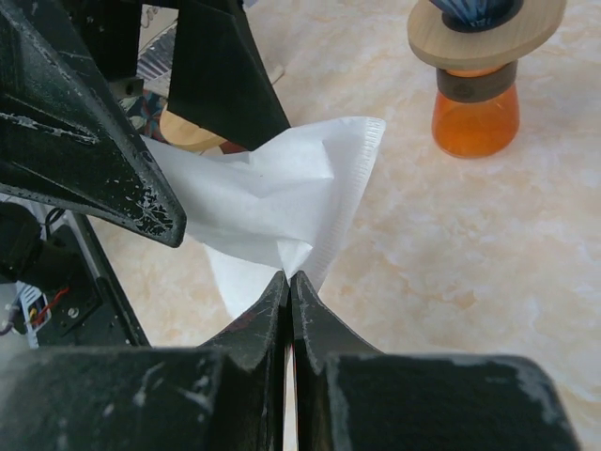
- From pixel (102,322), how far is pixel (474,123)? Give it in millimetres.
- ~500 millimetres
- Quick one: pixel (102,322) nearer the lens than pixel (253,319)?
- No
- Compute the depth of pixel (168,190) in camera coordinates. Give it in millimetres.
- ~107 millimetres
- Using depth, how far is pixel (557,134) from pixel (253,319)? Give it in millimetres.
- ~415 millimetres
